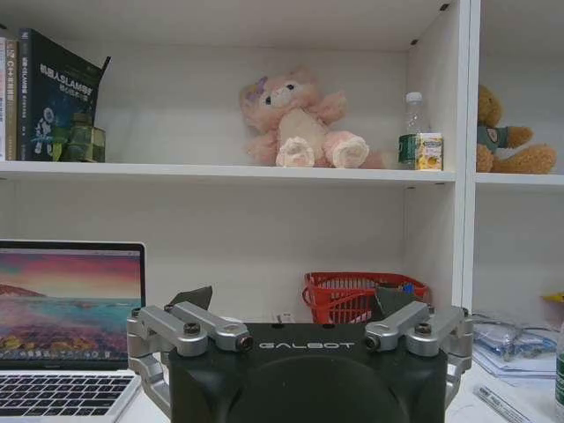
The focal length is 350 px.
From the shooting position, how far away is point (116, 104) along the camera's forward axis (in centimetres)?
83.9

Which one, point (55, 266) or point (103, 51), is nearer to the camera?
point (55, 266)

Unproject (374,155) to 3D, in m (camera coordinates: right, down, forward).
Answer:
(0.223, -0.136, 0.798)

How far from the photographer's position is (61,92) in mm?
728

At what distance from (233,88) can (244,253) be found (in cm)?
40.7

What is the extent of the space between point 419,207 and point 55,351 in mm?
744

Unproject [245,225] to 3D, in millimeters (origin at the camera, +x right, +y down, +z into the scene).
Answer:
(-80, 27, 853)

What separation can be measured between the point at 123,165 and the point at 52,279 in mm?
217

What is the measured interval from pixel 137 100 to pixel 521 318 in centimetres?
112.0

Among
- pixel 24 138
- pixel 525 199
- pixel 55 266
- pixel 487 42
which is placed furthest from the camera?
pixel 525 199

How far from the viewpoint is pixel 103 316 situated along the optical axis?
53.1 cm

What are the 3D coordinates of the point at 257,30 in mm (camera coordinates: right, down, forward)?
(-44, -408, 762)

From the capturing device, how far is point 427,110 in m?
0.74

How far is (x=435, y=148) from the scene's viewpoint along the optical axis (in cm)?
66.8

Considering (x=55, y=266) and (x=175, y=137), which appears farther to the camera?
(x=175, y=137)

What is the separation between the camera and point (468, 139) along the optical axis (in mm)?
626

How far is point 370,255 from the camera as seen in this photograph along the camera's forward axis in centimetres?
86.5

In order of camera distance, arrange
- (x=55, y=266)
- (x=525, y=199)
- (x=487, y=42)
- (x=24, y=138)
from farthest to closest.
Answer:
(x=525, y=199), (x=487, y=42), (x=24, y=138), (x=55, y=266)

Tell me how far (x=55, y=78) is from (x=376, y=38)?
706 mm

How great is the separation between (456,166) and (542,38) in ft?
1.44

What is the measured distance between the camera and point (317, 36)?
78.5cm

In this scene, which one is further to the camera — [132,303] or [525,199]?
[525,199]

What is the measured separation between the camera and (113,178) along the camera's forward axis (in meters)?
0.71
